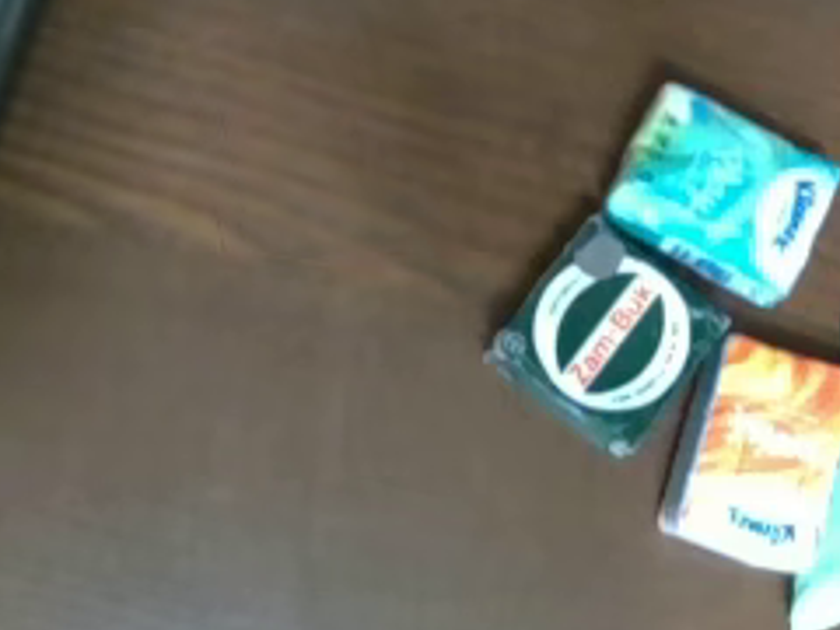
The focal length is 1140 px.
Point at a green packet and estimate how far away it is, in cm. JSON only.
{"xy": [607, 341], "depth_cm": 40.2}
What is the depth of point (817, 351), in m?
0.434
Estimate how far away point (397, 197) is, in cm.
42.7
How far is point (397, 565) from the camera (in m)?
0.416
